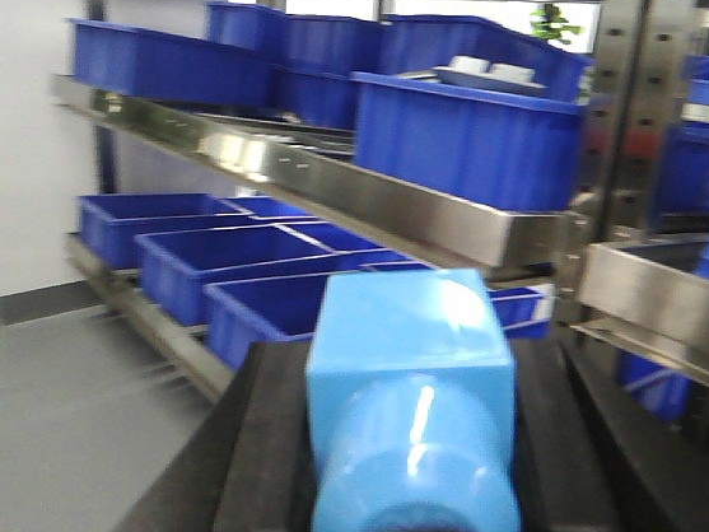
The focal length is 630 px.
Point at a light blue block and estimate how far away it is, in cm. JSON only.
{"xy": [410, 377], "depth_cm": 9.2}
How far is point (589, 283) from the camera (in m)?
0.78
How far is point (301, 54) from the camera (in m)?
1.98
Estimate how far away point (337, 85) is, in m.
1.78
